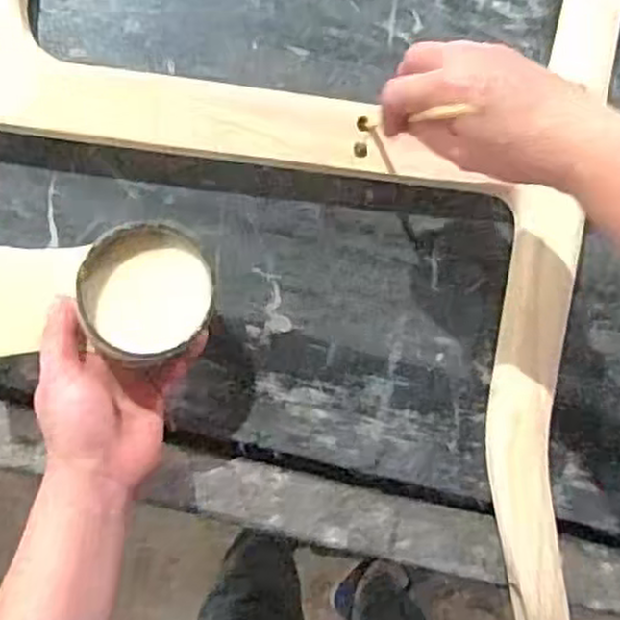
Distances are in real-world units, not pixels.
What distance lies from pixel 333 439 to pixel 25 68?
0.34 m

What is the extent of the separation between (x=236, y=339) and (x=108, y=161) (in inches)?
6.27

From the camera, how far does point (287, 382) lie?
556 mm

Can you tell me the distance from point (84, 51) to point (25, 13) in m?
0.05

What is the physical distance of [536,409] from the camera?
0.54 meters

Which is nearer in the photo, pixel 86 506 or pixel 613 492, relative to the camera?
pixel 86 506

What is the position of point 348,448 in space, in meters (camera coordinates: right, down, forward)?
(0.029, 0.097, 0.559)

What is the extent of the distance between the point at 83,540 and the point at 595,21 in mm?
504

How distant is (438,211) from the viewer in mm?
561

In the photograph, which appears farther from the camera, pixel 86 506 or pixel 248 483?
pixel 248 483

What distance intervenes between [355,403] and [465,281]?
0.12m

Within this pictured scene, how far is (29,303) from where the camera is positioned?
0.47m

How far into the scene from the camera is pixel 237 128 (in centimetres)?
52.7

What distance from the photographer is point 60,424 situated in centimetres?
44.4

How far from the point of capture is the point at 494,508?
0.56 m

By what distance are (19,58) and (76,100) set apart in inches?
2.01

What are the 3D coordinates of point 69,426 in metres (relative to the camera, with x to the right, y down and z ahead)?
(-0.136, 0.063, 0.442)

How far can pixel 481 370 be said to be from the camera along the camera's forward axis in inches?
22.38

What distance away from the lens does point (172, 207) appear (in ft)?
1.81

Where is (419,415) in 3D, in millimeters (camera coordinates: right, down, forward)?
(82, 76, 567)
